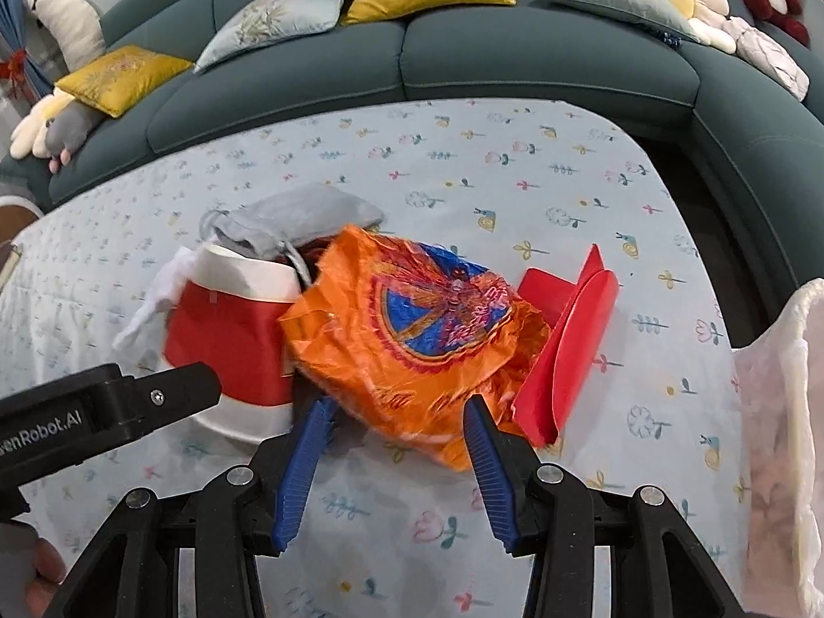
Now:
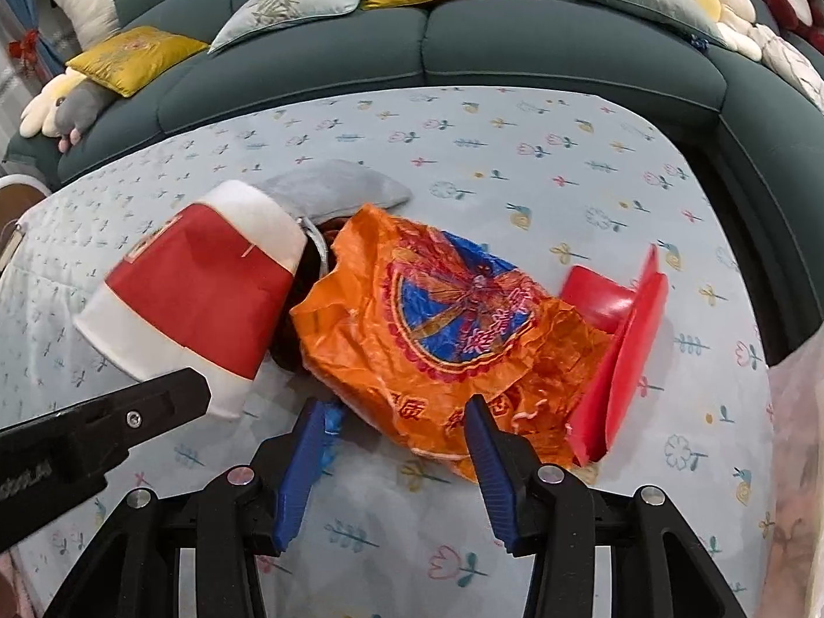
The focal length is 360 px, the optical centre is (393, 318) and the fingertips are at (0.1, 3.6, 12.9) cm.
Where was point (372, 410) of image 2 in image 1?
[357, 401]
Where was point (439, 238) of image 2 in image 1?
[416, 250]
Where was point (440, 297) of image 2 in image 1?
[422, 303]
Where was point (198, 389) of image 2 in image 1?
[209, 381]
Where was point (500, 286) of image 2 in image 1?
[477, 287]
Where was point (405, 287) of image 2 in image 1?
[389, 297]
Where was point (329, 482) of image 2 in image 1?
[324, 460]
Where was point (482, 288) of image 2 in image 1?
[460, 291]
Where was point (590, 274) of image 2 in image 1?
[541, 273]
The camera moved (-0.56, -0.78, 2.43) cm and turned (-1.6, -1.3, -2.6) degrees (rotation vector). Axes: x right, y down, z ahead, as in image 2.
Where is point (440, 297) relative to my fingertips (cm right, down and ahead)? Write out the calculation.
Match in image 1: (422, 303)
Lens distortion: too large to triangulate
Estimated depth ≈ 14.0 cm
Right of the camera = (x - centre x) * depth / focal length = (440 - 393) * 14.0 / 360 = 1.8 cm
Down from the camera = (y - centre y) * depth / focal length = (297 - 318) * 14.0 / 360 = -0.8 cm
From the fingertips = (right, down, depth) - fingertips = (1.8, -0.8, 14.0) - (0.1, 3.6, 12.9) = (1.7, -4.4, 1.1) cm
If I closed now, would that point be between the fingertips? no
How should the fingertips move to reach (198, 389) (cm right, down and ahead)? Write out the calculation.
Match in image 1: (209, 381)
Lens distortion: too large to triangulate
Estimated depth ≈ 11.7 cm
Right of the camera ≈ -7.2 cm
Down from the camera ≈ 2.6 cm
From the fingertips = (right, down, depth) - fingertips = (-7.2, 2.6, 11.7) - (0.1, 3.6, 12.9) = (-7.3, -1.0, -1.2) cm
If I closed now, would that point be between the fingertips? no
